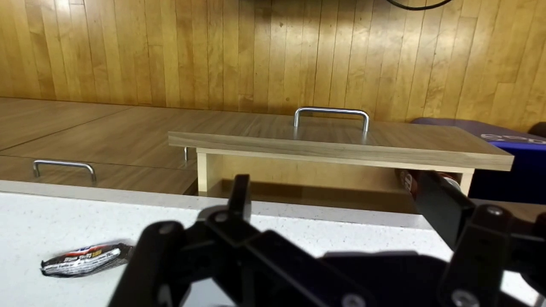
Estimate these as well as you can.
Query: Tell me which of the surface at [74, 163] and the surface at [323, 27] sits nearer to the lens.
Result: The surface at [74, 163].
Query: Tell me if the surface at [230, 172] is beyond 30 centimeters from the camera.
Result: Yes.
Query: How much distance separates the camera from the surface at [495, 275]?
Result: 8.0 centimeters.
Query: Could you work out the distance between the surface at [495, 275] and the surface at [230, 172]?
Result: 47.7 centimeters.
